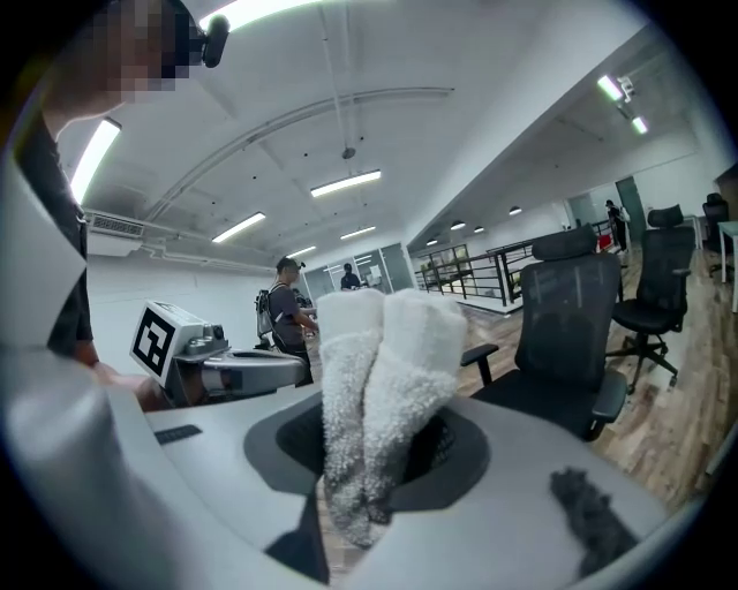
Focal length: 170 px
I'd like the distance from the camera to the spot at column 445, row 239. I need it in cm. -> ~556.0 centimetres
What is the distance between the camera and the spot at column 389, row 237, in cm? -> ~584.5 centimetres
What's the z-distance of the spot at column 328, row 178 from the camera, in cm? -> ~342.3 centimetres
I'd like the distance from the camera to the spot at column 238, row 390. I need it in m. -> ~0.132 metres
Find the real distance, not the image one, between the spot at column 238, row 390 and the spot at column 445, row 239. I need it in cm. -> ~640.6 centimetres
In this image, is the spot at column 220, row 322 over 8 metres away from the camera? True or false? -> False
